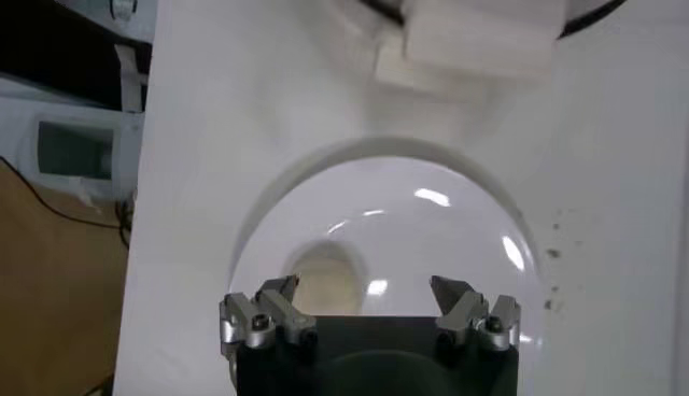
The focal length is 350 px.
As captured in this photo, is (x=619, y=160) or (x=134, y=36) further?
(x=134, y=36)

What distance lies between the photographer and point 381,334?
153 mm

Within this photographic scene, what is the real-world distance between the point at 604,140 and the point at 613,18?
0.137 m

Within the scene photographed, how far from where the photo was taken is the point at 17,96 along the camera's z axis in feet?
2.664

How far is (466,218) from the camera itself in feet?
1.182

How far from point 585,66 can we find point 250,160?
1.247 feet

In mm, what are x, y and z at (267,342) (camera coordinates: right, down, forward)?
(-33, 58, 142)

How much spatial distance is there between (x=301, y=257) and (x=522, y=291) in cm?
23.0

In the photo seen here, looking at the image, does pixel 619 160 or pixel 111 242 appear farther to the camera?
pixel 111 242

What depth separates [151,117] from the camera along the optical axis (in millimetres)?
355

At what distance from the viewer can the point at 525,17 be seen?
0.175 meters

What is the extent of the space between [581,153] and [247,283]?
0.383 metres

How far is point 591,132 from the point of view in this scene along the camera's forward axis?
388 mm

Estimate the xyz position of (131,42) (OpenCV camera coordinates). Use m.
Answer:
(-0.497, -0.360, 0.800)

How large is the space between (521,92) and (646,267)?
9.49 inches

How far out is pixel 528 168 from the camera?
0.382 metres

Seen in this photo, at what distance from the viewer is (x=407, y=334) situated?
0.503 feet

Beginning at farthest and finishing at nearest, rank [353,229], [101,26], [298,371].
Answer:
[101,26]
[353,229]
[298,371]

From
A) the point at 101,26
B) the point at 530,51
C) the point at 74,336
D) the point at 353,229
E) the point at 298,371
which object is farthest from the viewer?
the point at 74,336

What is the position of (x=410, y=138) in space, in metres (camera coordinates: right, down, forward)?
(0.066, -0.065, 0.373)

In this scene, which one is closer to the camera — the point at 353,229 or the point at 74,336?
the point at 353,229

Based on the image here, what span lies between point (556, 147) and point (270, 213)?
0.314 metres

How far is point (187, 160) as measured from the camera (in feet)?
1.168
